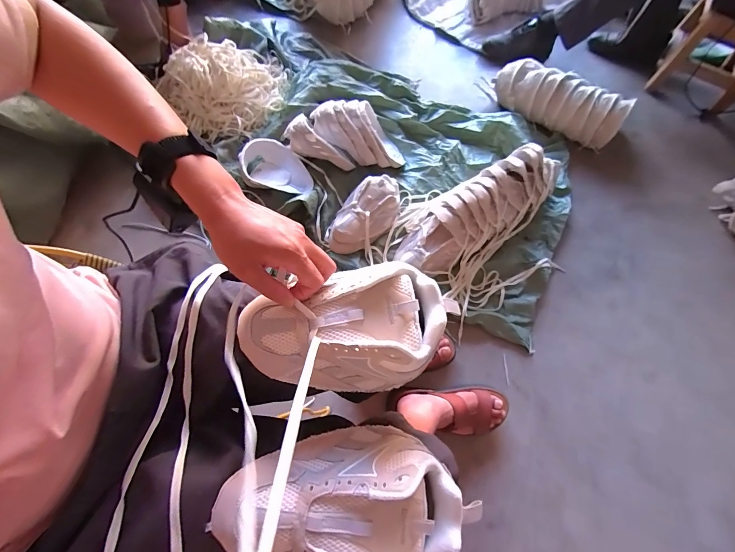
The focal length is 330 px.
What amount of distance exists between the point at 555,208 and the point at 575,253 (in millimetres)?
148

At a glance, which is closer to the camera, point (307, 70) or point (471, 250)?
point (471, 250)

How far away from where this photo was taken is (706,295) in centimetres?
95.8

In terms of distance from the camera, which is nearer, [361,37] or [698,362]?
[698,362]

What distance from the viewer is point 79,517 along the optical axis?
0.318 metres

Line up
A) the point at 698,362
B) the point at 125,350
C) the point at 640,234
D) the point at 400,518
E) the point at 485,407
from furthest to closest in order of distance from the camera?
the point at 640,234
the point at 698,362
the point at 485,407
the point at 125,350
the point at 400,518

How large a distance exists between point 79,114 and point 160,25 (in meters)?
0.986

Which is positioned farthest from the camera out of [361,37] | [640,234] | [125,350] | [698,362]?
[361,37]

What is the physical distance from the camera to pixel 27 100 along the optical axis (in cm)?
64.0

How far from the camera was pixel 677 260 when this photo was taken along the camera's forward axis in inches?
39.71

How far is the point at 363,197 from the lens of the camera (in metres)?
0.913

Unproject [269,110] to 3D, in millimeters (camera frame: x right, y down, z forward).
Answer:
(-306, -518, 1043)

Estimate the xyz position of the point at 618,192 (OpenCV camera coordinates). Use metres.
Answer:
(0.823, -0.274, 1.091)

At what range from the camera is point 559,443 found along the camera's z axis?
78.6cm

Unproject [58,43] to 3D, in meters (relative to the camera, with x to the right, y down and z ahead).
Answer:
(-0.255, -0.192, 0.275)

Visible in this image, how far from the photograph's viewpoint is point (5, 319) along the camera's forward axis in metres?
0.247

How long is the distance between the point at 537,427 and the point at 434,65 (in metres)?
1.252

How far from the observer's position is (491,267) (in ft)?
3.059

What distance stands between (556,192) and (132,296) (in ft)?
3.612

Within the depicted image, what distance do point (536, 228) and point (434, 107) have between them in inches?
20.16

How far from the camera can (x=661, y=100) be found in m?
1.238

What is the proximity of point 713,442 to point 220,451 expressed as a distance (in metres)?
1.125

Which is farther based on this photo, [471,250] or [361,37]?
[361,37]
